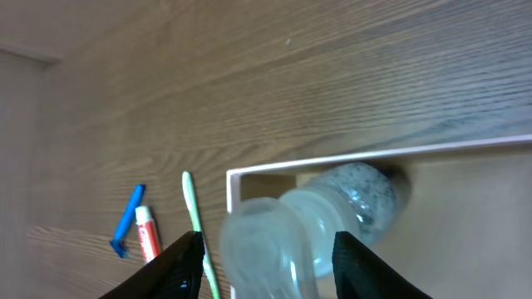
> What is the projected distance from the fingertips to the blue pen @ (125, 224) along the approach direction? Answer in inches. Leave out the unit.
9.7
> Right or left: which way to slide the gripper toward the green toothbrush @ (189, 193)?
left
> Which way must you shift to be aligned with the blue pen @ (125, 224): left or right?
left
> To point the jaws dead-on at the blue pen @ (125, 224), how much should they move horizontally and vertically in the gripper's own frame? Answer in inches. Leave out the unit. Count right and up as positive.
-8.3, -7.9
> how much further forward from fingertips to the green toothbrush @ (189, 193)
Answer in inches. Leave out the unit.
8.3
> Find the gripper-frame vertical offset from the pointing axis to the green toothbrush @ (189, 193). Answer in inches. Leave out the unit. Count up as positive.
-4.7
